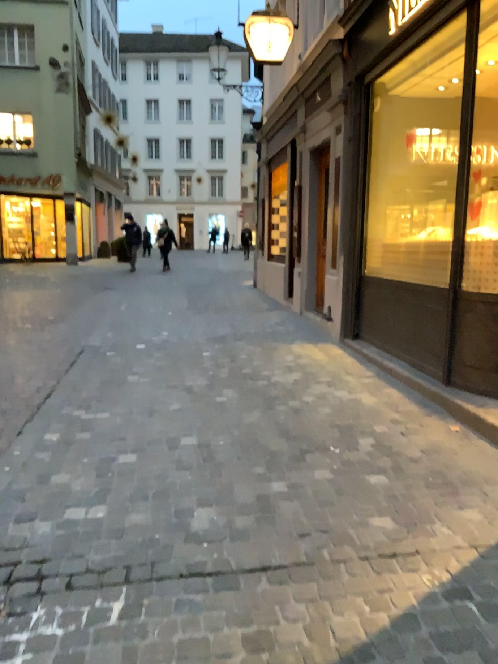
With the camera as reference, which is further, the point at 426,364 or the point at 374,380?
the point at 374,380

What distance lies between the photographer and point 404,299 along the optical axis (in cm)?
498

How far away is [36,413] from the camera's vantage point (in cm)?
408

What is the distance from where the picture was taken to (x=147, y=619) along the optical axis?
1884 millimetres

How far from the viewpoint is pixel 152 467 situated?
3.13m

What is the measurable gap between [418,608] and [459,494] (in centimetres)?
93

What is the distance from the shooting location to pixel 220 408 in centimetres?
415

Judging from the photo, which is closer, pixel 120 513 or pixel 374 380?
pixel 120 513

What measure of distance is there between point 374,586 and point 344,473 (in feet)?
3.22

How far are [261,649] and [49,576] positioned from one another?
2.87 feet

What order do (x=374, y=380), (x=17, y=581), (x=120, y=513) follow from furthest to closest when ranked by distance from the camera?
(x=374, y=380) > (x=120, y=513) > (x=17, y=581)

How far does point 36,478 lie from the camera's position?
303 centimetres

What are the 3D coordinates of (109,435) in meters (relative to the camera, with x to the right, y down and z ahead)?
(-0.87, 0.64, 3.63)

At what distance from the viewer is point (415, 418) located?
3871mm

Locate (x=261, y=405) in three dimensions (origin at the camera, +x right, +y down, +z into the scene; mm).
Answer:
(88, 532, 4213)

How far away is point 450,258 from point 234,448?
2303mm

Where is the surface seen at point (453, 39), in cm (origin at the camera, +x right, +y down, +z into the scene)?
(156, -223, 441)

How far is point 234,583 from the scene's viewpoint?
6.80 feet

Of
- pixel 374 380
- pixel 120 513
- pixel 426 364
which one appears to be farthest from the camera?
pixel 374 380

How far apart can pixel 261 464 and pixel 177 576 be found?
1086 mm

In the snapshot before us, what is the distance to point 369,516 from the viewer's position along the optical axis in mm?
2548

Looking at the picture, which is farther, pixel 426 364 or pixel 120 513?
pixel 426 364

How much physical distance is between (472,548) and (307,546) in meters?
0.65
